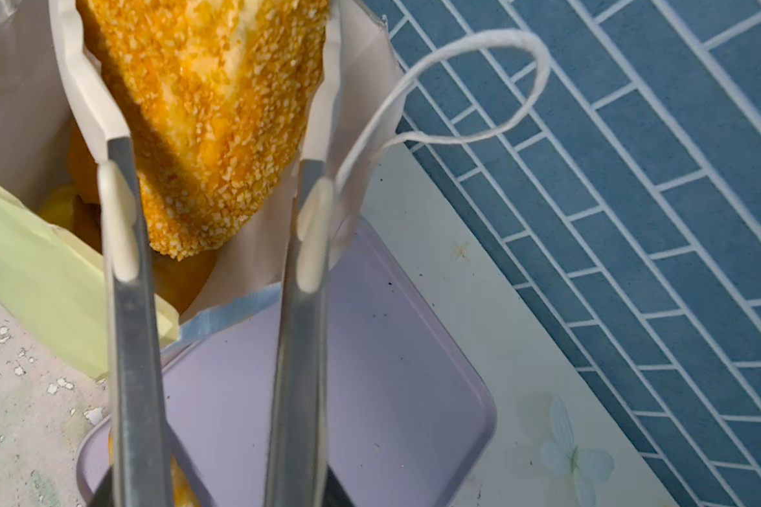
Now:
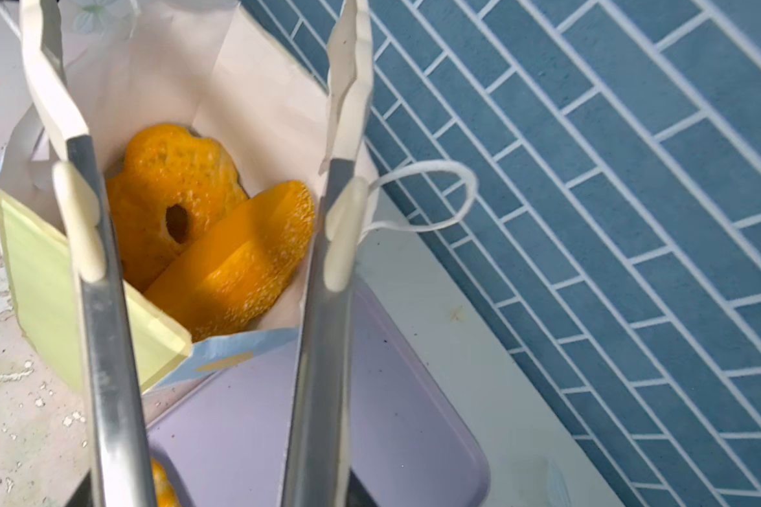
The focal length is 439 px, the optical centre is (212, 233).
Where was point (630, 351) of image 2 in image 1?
[646, 283]
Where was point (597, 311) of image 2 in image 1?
[614, 243]
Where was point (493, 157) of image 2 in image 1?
[511, 78]
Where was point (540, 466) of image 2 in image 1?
[544, 401]
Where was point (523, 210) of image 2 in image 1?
[541, 136]
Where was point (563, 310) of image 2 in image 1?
[577, 243]
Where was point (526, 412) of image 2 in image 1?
[531, 348]
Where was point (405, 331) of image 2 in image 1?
[410, 272]
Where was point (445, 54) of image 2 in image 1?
out of view
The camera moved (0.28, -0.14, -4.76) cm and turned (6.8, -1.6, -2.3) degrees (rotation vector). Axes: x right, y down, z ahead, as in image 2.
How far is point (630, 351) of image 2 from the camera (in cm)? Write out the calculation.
Match in image 1: (646, 283)
Lens distortion: small, but non-square pixels can throw off triangulation
Depth by eye ≈ 49.0 cm
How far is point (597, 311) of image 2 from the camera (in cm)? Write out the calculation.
Match in image 1: (614, 243)
Lens distortion: small
Corrected for the turn = (614, 243) rotated by (-6.8, 1.6, 2.3) degrees = (640, 314)
Parallax in x = 640 − 597 = 43 px
Pixels from centre = 640 − 212 = 428 px
Depth = (focal length × move right − pixels from centre × move ahead) / parallax = (439 × 0.28 − 428 × (-4.76)) / 43 = (122.92 − (-2037.28)) / 43 = 2160.2 / 43 = 50.2 cm
